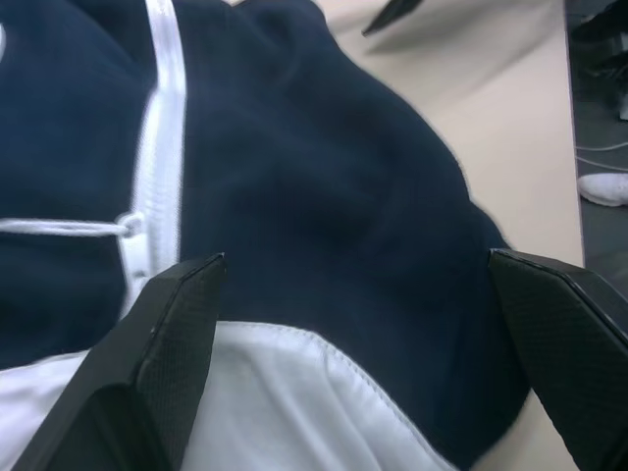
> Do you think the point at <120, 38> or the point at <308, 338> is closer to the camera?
The point at <308, 338>
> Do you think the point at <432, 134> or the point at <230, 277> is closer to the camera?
The point at <230, 277>
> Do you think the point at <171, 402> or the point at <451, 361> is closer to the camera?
The point at <171, 402>
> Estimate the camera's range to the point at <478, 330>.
3.8 in
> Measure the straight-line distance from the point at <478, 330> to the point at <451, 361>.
0.4 in
